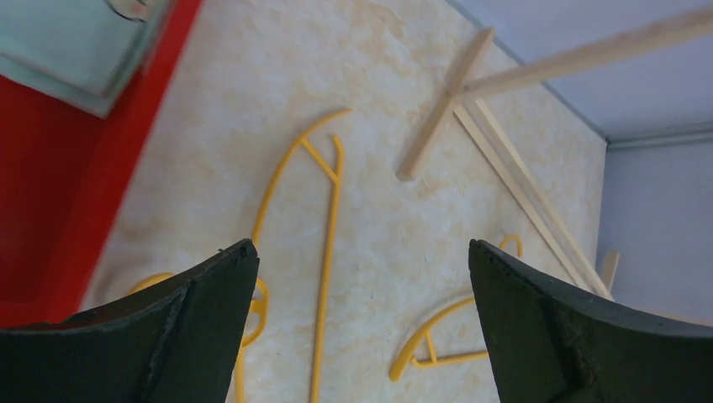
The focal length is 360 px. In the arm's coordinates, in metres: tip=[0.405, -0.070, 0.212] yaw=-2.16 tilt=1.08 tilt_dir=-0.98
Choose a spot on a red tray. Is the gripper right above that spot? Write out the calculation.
Red tray: pixel (70, 151)
Going straight down, the gripper lands at: (227, 238)
Error right in the image ≈ -0.109 m
Error up in the image ≈ 0.058 m
Image right, in the arm's axes = (cos(yaw), sin(yaw)) = (cos(-2.16), sin(-2.16)) = (-0.556, -0.831)
Image up, in the arm's axes = (-sin(yaw), cos(yaw)) = (0.831, -0.556)
Move = error right × image right + error up × image up = -0.109 × (-0.556, -0.831) + 0.058 × (0.831, -0.556) = (0.109, 0.058) m
Target = tip + move = (0.405, -0.070) + (0.109, 0.058) = (0.514, -0.012) m
Length of the move = √(0.109² + 0.058²) = 0.123 m
Lined up (within 0.02 m)? 0.123 ≥ 0.02, so no
